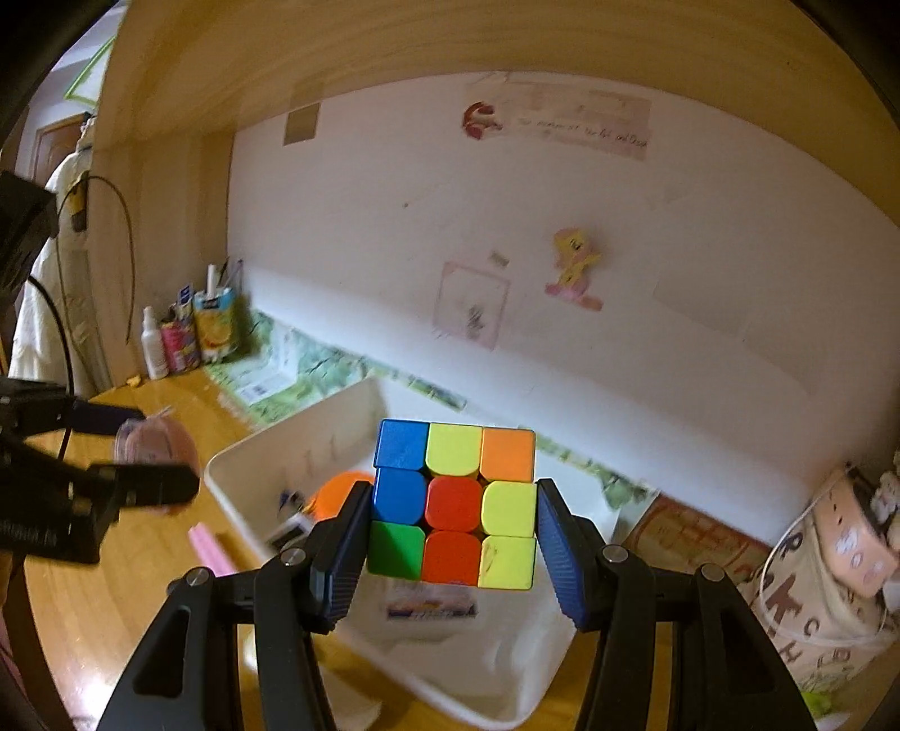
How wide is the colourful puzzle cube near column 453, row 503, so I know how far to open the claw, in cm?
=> About 5.3 cm
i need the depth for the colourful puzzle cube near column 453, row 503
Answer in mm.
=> About 108 mm
